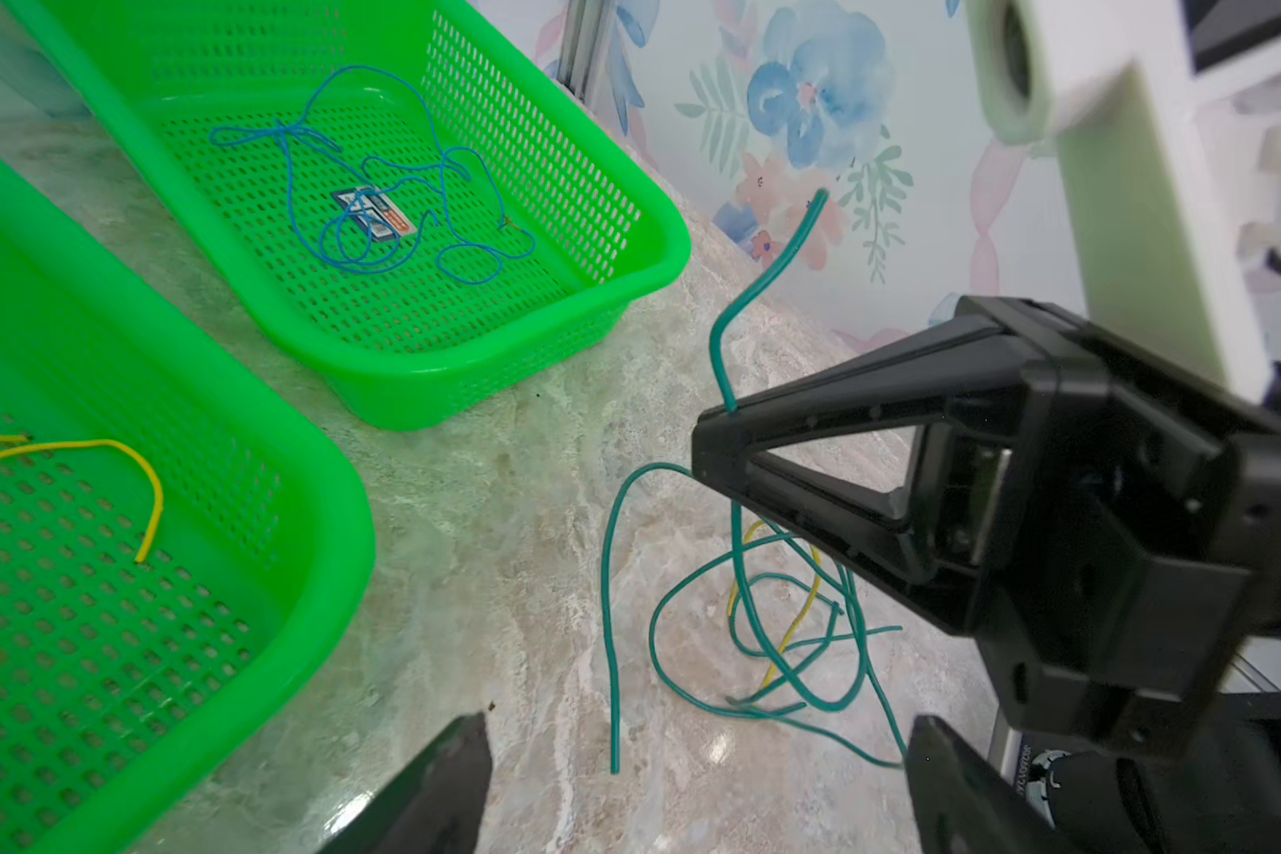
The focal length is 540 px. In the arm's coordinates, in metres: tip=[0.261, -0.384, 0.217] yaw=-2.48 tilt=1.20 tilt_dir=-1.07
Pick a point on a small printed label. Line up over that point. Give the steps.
Small printed label: at (386, 224)
Going straight down, the gripper lands at: (532, 840)
Gap right in the image ≈ -0.176 m
Gap up in the image ≈ 0.341 m
Image right, in the arm's axes = (cos(yaw), sin(yaw)) = (cos(-2.48), sin(-2.48)) = (-0.789, -0.614)
Image up, in the arm's axes = (-sin(yaw), cos(yaw)) = (0.614, -0.789)
Move = gap right × image right + gap up × image up = -0.176 × (-0.789, -0.614) + 0.341 × (0.614, -0.789) = (0.348, -0.161) m
New position = tip + move = (0.261, -0.384) + (0.348, -0.161) = (0.609, -0.545) m
Distance to move = √(0.348² + (-0.161)²) = 0.383 m
Lined up before moving (within 0.02 m)? 0.383 ≥ 0.02, so no
